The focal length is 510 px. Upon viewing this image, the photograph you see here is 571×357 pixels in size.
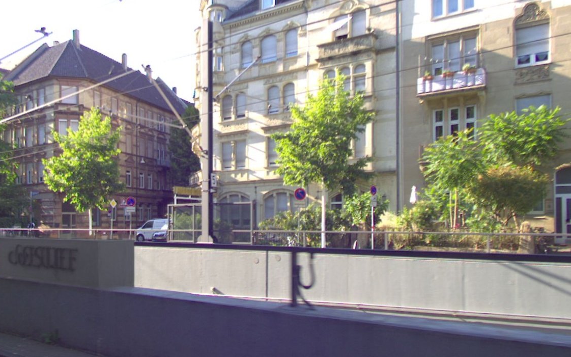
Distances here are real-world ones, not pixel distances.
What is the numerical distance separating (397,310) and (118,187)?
22.9 m

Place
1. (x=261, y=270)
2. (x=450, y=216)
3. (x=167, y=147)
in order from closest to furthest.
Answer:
(x=261, y=270) < (x=450, y=216) < (x=167, y=147)

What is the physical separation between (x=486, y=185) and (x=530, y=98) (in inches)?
296

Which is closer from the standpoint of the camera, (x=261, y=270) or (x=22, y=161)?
(x=261, y=270)

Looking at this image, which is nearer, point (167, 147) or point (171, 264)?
point (171, 264)

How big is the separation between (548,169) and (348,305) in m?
19.8

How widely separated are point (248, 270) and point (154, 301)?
3473mm

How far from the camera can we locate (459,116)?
29.9 metres

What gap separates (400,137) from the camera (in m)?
31.1

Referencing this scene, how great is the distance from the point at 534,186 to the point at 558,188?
5752mm

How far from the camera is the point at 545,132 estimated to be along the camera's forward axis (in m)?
26.1

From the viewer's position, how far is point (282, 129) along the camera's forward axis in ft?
114

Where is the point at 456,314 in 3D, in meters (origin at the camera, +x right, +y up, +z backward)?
(3.35, -2.66, -10.73)

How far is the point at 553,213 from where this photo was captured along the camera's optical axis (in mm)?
27534

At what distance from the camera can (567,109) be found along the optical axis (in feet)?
90.1

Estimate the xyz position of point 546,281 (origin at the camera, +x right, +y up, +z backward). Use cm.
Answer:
(465, -185, -1006)

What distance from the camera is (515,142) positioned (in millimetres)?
27200

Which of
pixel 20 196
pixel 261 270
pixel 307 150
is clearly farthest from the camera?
pixel 20 196

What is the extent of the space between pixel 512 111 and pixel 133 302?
872 inches

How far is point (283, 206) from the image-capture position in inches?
1378

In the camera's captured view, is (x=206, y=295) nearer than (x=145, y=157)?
Yes

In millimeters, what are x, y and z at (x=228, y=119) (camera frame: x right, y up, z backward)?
(-4231, 4194, -37473)

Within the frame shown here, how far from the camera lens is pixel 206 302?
13710mm
